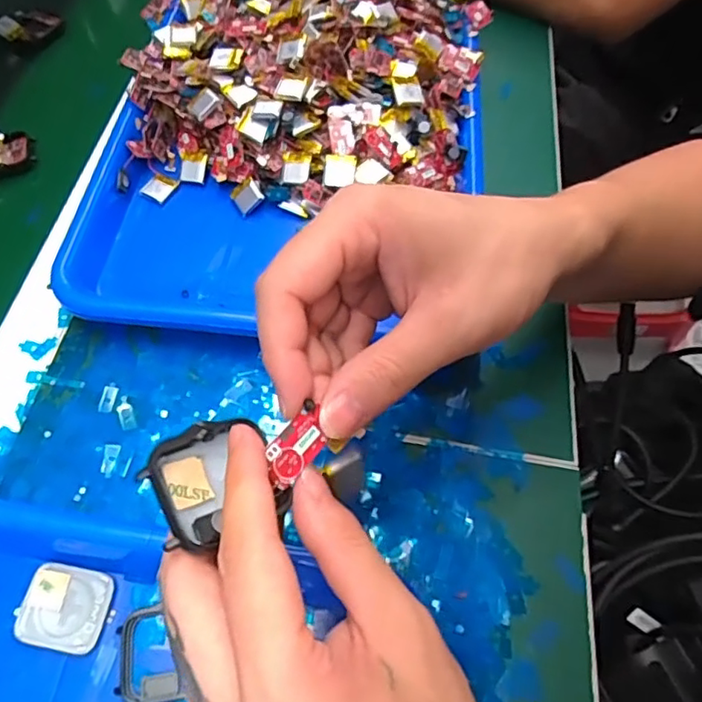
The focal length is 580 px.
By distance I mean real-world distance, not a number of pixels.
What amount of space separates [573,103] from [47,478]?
68.2cm

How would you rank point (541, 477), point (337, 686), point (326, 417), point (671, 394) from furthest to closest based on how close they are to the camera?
point (671, 394) > point (541, 477) > point (326, 417) > point (337, 686)

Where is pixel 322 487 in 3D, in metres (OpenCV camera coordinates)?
(-0.010, 0.046, 0.202)

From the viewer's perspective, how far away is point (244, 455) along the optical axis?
0.188 meters

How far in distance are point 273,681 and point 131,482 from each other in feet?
0.593

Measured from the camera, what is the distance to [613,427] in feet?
1.358

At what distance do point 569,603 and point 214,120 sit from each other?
0.340 metres

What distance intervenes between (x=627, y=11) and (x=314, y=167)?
0.299 m

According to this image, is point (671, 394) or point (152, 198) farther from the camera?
point (671, 394)

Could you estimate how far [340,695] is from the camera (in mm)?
153

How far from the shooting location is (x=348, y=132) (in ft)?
1.188

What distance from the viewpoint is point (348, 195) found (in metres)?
0.199

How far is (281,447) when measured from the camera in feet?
0.653

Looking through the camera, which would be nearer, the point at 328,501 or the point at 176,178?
the point at 328,501

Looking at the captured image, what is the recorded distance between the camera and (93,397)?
0.322 m

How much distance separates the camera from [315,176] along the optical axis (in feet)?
1.228

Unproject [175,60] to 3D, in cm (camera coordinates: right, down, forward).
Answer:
(-12.8, -21.2, 39.8)

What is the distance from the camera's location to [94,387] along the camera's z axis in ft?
1.067

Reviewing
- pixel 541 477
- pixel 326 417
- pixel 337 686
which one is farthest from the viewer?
pixel 541 477

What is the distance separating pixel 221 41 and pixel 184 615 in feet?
1.233

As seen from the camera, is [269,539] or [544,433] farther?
[544,433]

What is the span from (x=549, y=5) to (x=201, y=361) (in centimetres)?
40.4

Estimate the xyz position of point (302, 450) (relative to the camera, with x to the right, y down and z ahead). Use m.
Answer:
(-0.017, 0.033, 0.201)
